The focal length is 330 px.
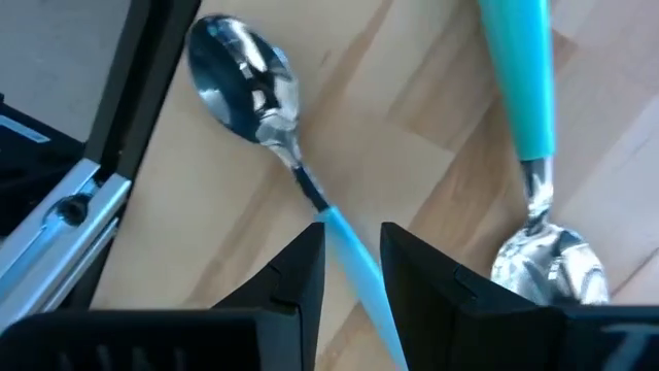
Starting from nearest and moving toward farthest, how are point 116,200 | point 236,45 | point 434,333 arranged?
point 434,333
point 236,45
point 116,200

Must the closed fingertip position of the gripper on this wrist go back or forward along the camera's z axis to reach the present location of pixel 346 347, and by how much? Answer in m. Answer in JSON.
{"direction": "forward", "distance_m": 0.031}

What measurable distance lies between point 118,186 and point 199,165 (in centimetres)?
3.1

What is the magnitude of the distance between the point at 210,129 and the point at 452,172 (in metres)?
0.09

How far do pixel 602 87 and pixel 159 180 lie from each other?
153 mm

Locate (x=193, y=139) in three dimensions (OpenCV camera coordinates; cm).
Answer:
(-4.8, -1.6, 11.8)

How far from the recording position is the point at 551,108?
0.324ft

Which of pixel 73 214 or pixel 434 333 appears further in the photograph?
pixel 73 214

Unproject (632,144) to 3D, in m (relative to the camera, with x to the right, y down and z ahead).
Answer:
(0.099, -0.013, 0.109)

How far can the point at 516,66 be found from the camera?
0.314 feet

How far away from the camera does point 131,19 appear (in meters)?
0.11

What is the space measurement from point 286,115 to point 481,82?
63 millimetres

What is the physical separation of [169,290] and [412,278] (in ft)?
0.35

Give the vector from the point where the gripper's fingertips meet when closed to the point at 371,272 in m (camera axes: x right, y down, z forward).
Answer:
(0.005, 0.013, 0.015)

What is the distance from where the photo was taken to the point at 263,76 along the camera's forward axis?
0.331 ft

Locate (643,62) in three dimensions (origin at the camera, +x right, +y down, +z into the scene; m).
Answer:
(0.096, -0.038, 0.101)

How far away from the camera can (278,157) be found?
0.12m

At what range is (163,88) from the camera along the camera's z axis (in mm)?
114

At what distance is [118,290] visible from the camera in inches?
5.50

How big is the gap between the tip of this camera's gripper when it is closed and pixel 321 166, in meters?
0.03

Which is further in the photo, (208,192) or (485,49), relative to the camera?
(208,192)

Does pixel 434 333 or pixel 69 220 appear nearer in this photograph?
pixel 434 333

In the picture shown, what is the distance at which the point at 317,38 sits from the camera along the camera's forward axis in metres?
0.11

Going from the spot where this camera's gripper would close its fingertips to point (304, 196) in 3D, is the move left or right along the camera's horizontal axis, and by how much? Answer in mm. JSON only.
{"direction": "left", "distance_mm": 20}

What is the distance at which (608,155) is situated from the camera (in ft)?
0.36

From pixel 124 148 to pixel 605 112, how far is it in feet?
0.54

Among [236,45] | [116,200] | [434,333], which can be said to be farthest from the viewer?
[116,200]
